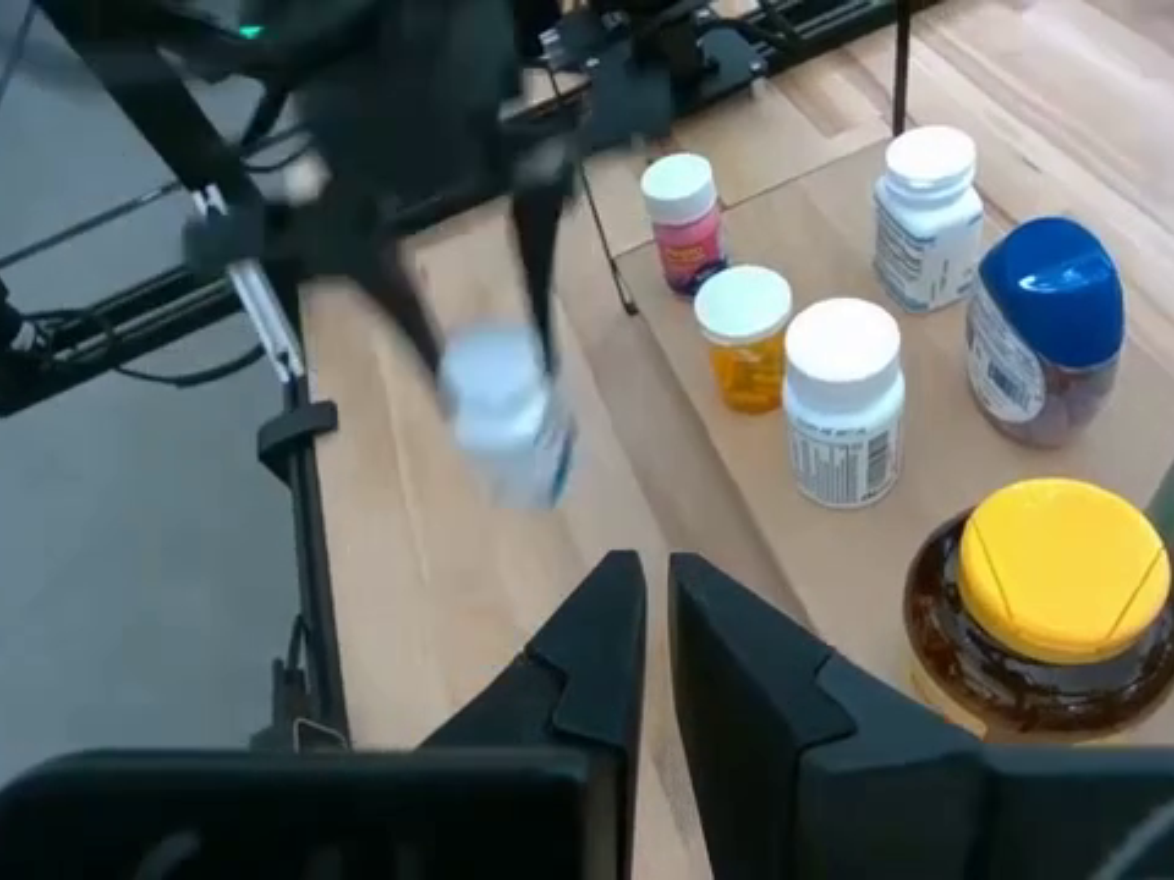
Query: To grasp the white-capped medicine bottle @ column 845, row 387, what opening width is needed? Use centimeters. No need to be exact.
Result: Around 5 cm.
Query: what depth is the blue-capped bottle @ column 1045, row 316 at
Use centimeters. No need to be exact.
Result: Around 30 cm.
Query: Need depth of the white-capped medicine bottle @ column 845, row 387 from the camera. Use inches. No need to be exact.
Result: Around 12 in.
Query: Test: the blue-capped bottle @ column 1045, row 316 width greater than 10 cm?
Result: No.
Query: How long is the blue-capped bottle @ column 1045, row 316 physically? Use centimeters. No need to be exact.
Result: Around 10 cm.
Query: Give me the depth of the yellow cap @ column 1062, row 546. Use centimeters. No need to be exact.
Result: Around 20 cm.
